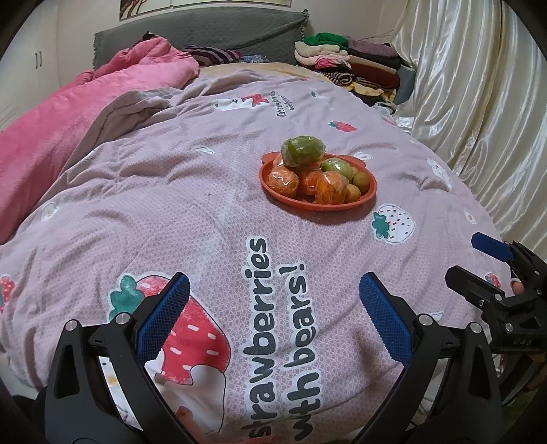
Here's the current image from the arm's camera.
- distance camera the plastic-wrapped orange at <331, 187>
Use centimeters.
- 22.2 cm
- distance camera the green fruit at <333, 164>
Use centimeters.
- 25.9 cm
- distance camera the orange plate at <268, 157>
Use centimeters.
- 30.3 cm
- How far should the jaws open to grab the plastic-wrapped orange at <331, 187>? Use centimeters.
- 3.4 cm
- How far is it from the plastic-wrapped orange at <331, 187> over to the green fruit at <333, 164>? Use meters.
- 0.054 m
